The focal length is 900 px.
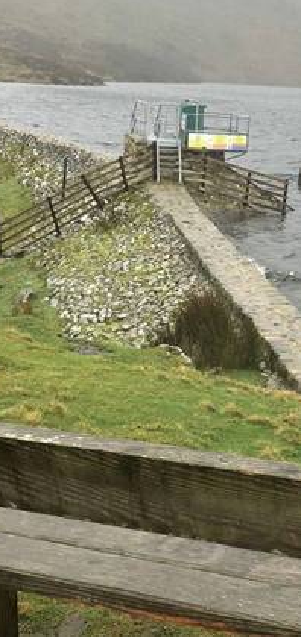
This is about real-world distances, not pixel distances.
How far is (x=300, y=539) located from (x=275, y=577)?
729 millimetres

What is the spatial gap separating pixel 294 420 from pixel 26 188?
22691 millimetres

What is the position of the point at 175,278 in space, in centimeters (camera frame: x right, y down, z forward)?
(55, -88, 1967)

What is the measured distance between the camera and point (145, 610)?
10.0 feet

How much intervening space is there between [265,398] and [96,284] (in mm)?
9098

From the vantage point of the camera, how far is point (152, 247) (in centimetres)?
2257

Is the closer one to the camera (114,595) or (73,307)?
(114,595)

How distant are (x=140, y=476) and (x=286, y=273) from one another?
77.6ft

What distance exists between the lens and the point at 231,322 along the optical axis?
15.9 m

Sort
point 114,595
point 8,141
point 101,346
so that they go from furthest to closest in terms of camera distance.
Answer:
point 8,141
point 101,346
point 114,595

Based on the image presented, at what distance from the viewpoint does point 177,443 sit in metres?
8.20

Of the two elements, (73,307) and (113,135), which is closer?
(73,307)

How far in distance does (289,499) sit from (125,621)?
246cm

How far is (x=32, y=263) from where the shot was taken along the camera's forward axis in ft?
76.1

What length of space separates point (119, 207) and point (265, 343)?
13.5m

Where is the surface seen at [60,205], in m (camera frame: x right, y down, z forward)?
(-2.59, -3.26, 26.04)

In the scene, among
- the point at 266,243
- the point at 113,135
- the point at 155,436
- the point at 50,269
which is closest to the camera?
the point at 155,436

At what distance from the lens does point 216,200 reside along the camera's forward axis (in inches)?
1340

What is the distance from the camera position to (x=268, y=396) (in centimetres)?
1121

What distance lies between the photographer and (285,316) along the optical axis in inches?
633

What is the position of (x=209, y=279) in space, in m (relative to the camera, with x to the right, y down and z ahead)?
(1.24, -0.82, 18.96)

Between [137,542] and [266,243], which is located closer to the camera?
[137,542]

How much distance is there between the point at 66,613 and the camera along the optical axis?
4.87 m
